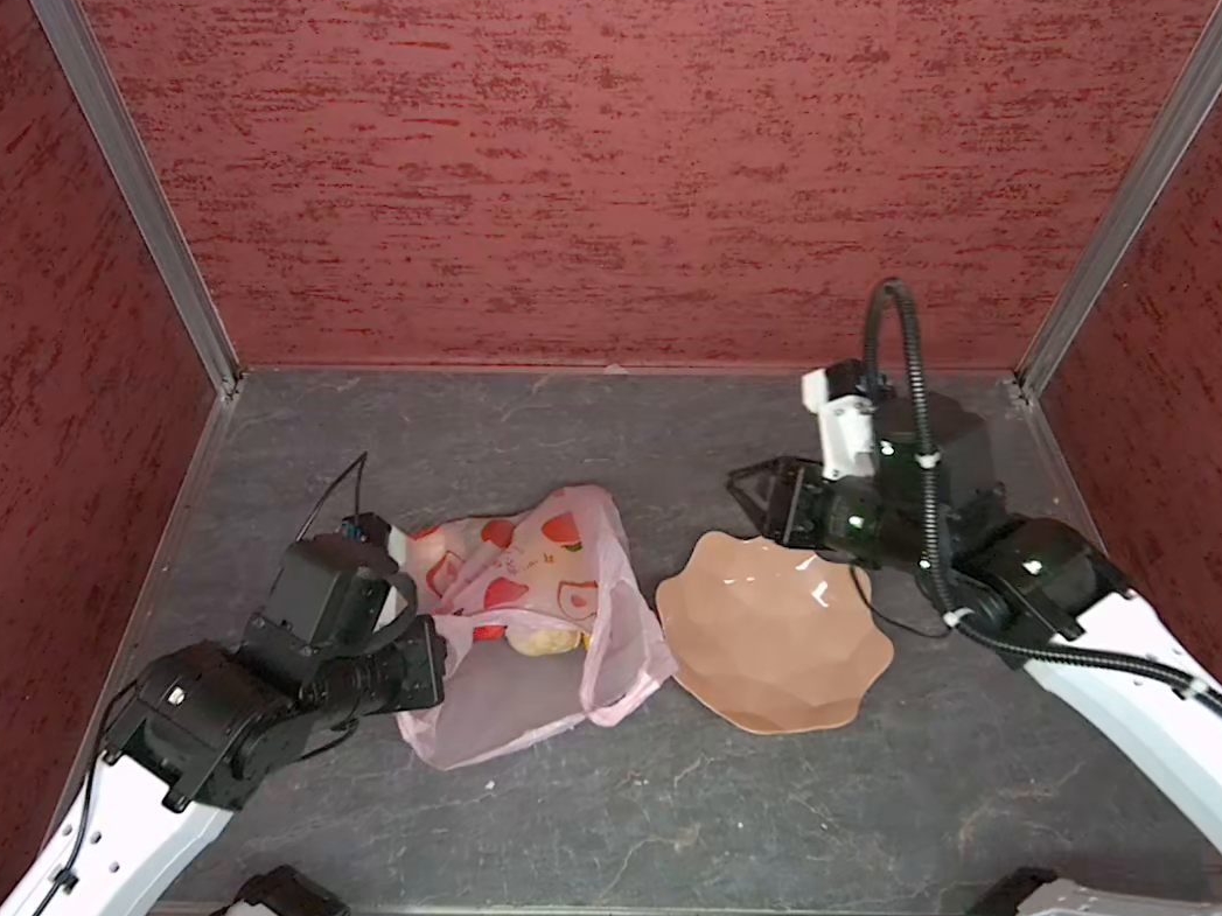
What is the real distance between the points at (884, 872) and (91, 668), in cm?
87.6
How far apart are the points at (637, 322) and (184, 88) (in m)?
0.620
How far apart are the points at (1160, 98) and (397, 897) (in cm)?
117.2
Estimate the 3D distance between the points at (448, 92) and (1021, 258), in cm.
76.7
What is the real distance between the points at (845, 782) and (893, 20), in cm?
79.2
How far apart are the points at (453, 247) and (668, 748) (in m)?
0.668
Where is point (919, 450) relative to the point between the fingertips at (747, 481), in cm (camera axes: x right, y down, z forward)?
6.4, -2.6, -21.9
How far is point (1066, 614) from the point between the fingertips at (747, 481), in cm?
29.3
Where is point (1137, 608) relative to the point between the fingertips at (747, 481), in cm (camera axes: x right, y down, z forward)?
17.8, 6.5, -24.6
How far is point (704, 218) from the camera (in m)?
1.062
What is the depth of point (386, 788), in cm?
86.4
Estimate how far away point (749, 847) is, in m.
0.829
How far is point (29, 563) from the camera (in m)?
0.840
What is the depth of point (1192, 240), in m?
0.963
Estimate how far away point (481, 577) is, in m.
0.891
